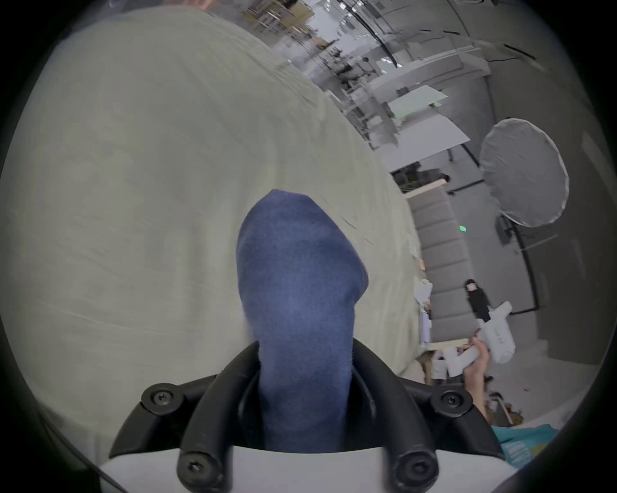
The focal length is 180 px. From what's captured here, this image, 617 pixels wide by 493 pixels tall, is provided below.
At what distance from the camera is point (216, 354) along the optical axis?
0.14 meters

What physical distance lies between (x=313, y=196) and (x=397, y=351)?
1.664ft

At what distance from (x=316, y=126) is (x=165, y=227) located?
485 millimetres

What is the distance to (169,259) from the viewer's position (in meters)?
0.14

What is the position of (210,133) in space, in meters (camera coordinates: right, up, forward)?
(-0.135, 0.158, 0.197)

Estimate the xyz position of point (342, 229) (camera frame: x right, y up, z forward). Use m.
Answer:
(0.070, 0.039, 0.379)

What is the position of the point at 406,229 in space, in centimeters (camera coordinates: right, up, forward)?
(56.2, 10.1, 95.7)

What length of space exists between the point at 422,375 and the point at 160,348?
0.81 m

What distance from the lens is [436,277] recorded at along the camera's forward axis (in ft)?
3.29

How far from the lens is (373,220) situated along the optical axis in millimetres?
558

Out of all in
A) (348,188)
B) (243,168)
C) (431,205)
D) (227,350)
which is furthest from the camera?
(431,205)

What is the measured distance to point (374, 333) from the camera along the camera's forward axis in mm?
372

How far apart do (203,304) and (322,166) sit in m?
0.37

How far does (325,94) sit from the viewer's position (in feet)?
2.34

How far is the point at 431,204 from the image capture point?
1173 millimetres

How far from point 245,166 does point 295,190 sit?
9.6 cm

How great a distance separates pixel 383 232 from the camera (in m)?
0.60

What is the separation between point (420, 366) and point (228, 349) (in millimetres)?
771

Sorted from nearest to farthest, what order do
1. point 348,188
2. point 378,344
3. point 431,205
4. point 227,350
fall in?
point 227,350 < point 378,344 < point 348,188 < point 431,205

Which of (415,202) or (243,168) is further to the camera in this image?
(415,202)

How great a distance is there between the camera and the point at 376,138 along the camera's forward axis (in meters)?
3.38

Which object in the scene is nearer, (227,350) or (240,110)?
(227,350)

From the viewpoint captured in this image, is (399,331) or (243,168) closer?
(243,168)
